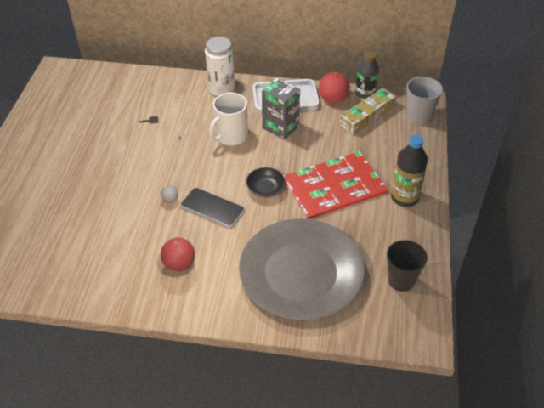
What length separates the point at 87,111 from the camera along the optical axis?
185.9 centimetres

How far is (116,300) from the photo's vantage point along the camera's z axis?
4.777 ft

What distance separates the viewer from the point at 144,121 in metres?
1.829

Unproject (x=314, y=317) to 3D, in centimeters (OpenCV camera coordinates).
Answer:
(8.6, 22.8, 139.9)

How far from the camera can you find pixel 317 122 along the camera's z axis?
182.5cm

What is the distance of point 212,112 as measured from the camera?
1854 mm

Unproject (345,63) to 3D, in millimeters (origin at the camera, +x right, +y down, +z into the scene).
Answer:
(231, -443, 2193)

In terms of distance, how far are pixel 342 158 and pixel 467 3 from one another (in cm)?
248.1

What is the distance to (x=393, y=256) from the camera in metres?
1.468

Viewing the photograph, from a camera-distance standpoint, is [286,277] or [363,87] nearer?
[286,277]

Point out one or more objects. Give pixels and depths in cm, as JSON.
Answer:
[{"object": "bottle", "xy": [366, 76], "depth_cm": 183.3}, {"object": "mug", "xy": [229, 123], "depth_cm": 171.4}]

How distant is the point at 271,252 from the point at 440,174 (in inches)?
18.84

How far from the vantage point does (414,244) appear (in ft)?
4.746

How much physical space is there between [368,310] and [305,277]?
0.151 metres

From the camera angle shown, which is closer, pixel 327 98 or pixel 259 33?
pixel 327 98

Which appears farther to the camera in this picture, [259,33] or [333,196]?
[259,33]

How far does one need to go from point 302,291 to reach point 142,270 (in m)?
0.349

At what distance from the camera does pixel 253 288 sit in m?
1.454
